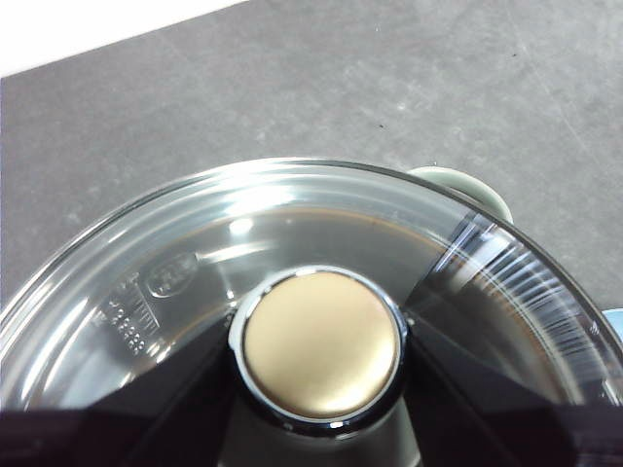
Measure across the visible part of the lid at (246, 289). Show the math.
Actual size ≈ 20.0 cm
Edges: (22, 289), (577, 289)
Size in pixels = 577 - 22 = 555 px
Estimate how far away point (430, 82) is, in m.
0.496
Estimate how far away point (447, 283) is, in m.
0.177
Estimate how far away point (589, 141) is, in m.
0.448
